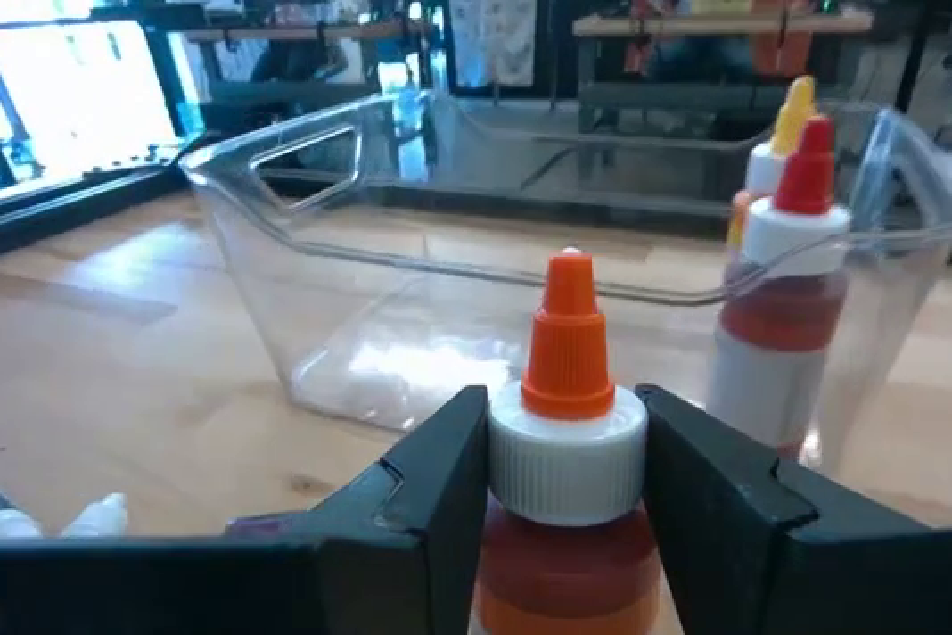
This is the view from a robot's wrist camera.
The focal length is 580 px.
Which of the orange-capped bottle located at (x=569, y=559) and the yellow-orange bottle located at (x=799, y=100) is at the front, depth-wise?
the orange-capped bottle

